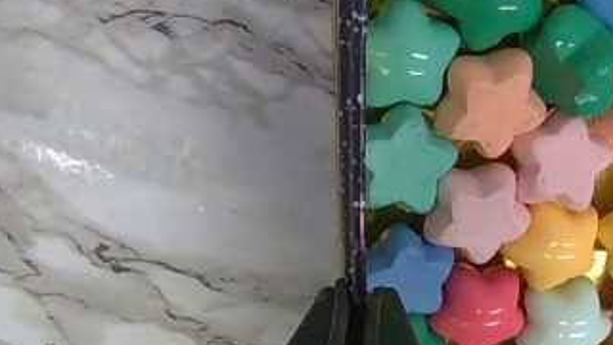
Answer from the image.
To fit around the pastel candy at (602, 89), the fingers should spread 2 cm.
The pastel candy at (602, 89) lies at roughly 15 cm from the camera.
